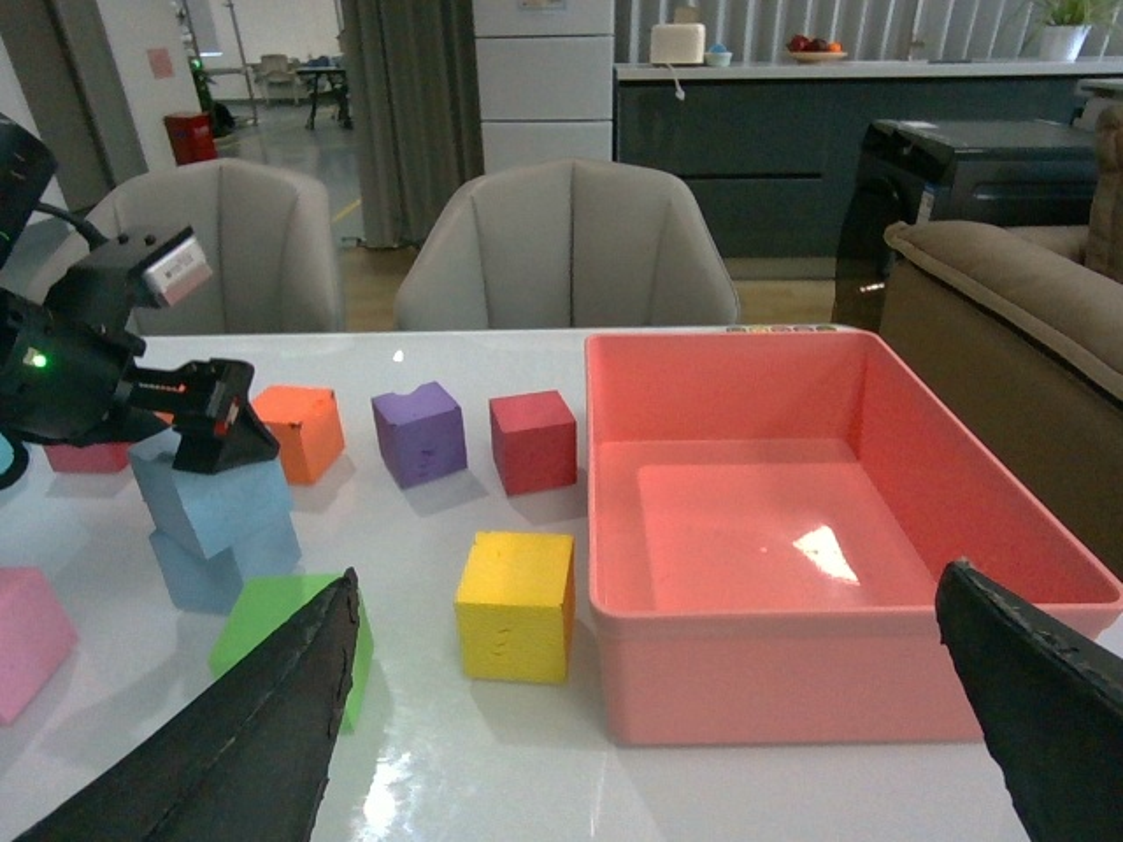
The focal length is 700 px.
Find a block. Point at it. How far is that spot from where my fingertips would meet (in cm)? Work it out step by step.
Where the fingertips would meet: at (617, 586), depth ≈ 10.0 cm
Block: at (516, 583), depth ≈ 39.1 cm
Ahead = object depth - fingertip depth = 39.1 - 10.0 = 29.1 cm
Right of the fingertips ≈ -3.3 cm
Down from the fingertips ≈ 6.4 cm
Distance = sqrt(ahead^2 + right^2 + down^2) = sqrt(29.1^2 + (-3.3)^2 + 6.4^2) = 30.0 cm
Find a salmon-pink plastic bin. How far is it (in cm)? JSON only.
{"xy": [785, 490], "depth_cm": 56.5}
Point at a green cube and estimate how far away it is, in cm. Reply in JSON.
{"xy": [271, 600], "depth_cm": 37.7}
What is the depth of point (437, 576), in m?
0.493
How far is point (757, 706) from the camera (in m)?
0.344
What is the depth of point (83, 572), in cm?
50.1
